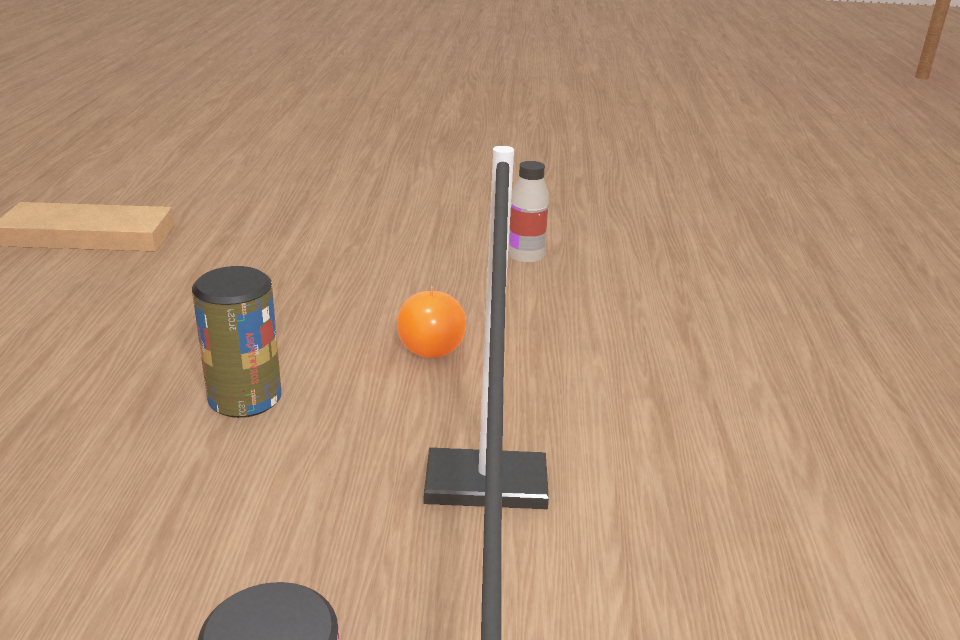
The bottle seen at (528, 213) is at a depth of 1057 millimetres.
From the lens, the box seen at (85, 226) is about 1070 millimetres away.
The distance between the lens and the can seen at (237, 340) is 750 millimetres.
